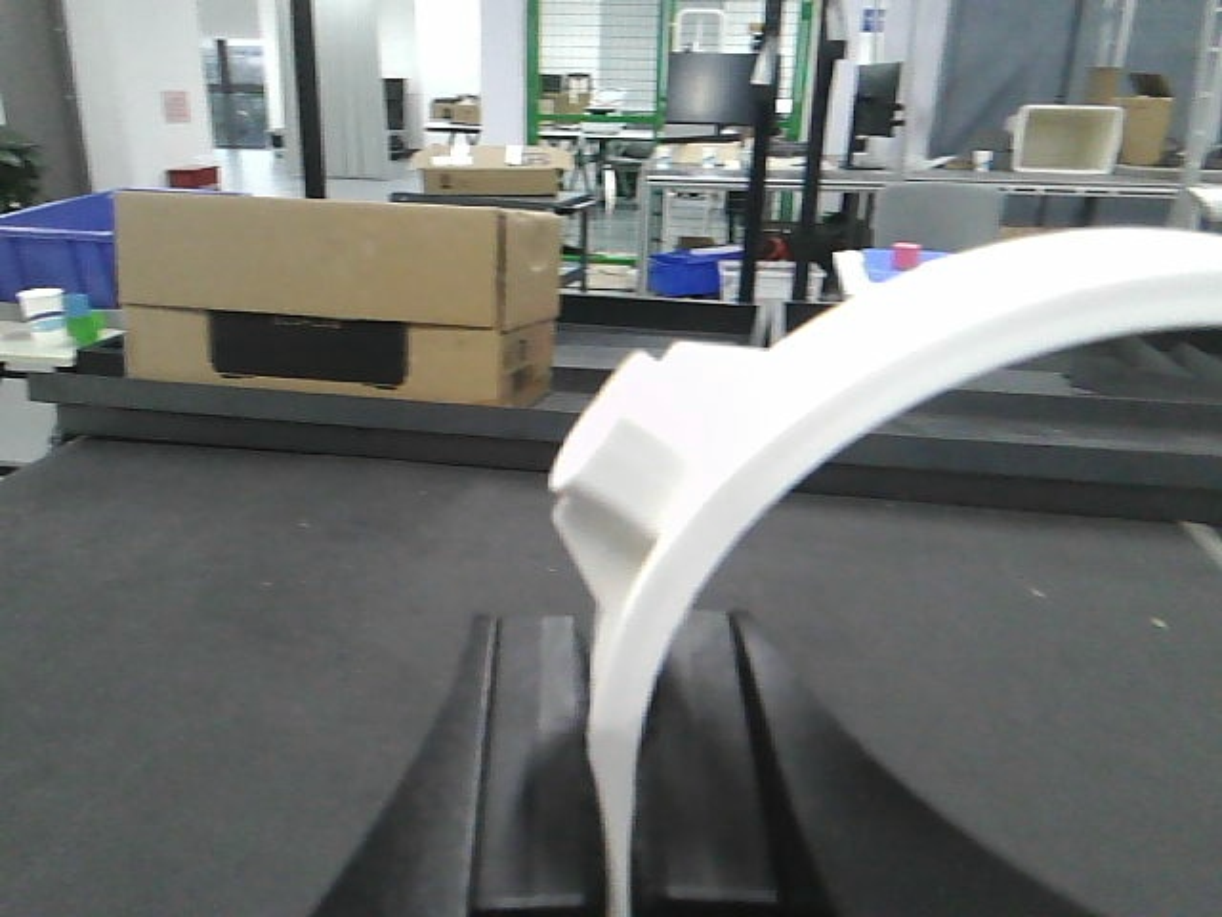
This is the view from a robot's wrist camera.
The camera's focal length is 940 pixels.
[request] Which half of the photo should I crop off to keep the cardboard box at (340, 297), left or right?
[reply] Right
[request] Suppose the planner flips the frame vertically. Which side, left or right, holds the blue plastic bin at (58, 243)?
[reply] Left
